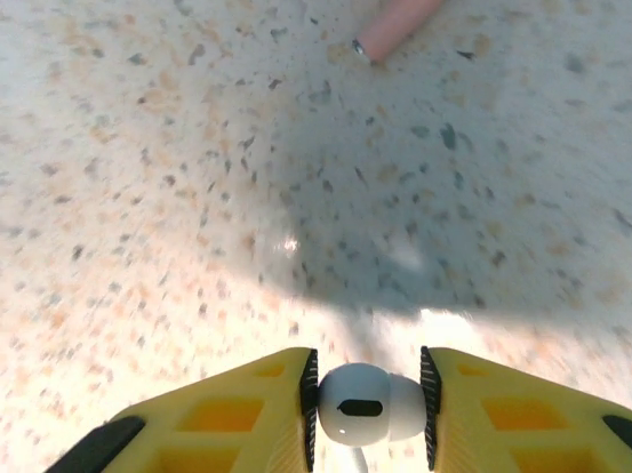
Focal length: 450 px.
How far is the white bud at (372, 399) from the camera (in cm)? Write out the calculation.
Actual size: about 1.6 cm
Edges: (372, 365), (372, 443)
Apparent size = 443 - 365 = 78 px
Distance from the camera = focal length * actual size / apparent size = 450 * 1.6 / 78 = 9.2 cm
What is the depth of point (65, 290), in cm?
11.8
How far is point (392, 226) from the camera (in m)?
0.10
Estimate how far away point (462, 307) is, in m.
0.10
